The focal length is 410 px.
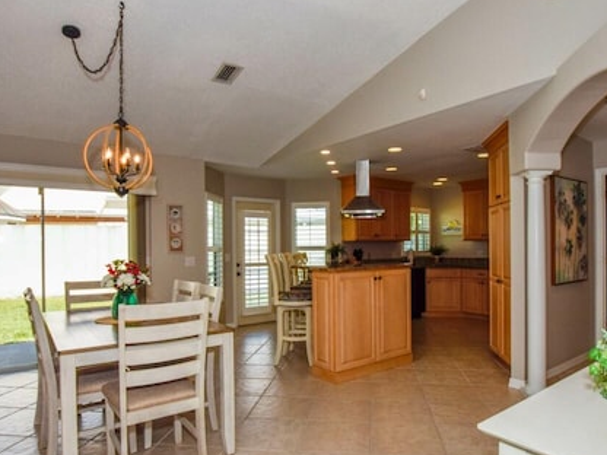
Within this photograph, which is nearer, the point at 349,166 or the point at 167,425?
the point at 167,425

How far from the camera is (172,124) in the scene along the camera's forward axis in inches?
185

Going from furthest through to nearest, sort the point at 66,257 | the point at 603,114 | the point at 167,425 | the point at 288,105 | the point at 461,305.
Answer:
the point at 461,305 > the point at 66,257 > the point at 288,105 > the point at 603,114 > the point at 167,425

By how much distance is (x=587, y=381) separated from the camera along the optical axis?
1389 mm

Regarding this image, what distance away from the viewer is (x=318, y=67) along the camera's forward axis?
403 centimetres

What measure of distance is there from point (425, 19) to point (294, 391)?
339 cm

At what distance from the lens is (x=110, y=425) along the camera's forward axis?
2.41 meters

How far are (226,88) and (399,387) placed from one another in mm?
3323

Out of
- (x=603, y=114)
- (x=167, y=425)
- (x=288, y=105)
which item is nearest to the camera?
(x=167, y=425)

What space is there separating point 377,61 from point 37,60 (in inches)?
117

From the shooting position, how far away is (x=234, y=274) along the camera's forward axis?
21.5 ft

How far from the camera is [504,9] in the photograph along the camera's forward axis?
3.00 meters

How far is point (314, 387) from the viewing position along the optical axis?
11.9 ft

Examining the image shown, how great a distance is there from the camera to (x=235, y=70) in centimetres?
394

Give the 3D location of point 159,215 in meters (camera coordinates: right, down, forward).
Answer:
(-1.78, -0.14, 5.14)

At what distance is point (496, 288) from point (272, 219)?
3927 millimetres

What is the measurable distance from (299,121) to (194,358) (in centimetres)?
333

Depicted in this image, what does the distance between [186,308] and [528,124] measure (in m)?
2.87

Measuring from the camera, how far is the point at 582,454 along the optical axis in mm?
906

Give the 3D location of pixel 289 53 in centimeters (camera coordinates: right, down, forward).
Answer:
(-12, -157, 378)

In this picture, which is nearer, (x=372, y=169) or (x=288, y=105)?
(x=288, y=105)

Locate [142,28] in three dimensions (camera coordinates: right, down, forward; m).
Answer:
(-1.25, -1.55, 3.32)

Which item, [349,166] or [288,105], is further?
[349,166]
